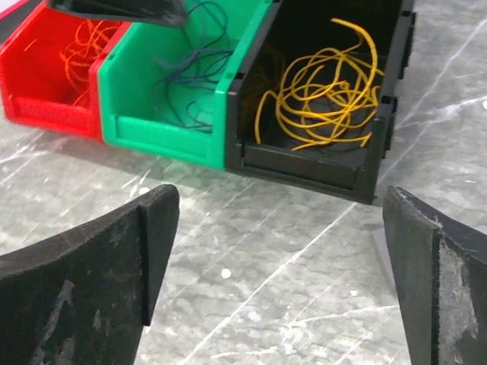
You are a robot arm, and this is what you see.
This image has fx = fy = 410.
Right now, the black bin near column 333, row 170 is 6.2 inches from the gripper tips.
